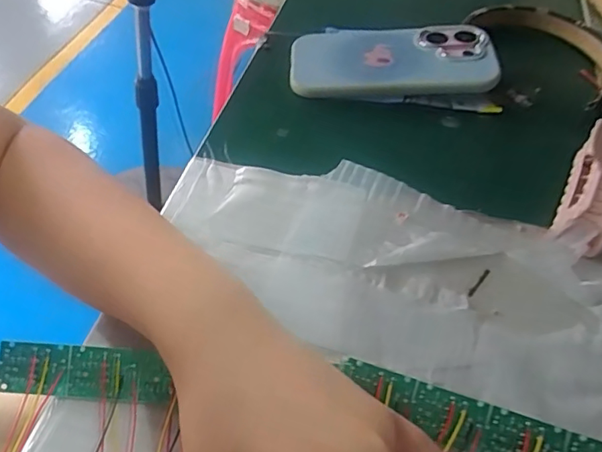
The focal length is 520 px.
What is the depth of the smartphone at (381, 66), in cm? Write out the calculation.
Edge pixels: (290, 68), (498, 58)
Physical size across the line of sight ~ 17.9 cm
Size in pixels = sqrt((498 - 290)**2 + (68 - 58)**2) = 208 px
Distance = focal length * physical size / size in pixels = 520 * 17.9 / 208 = 44.8 cm
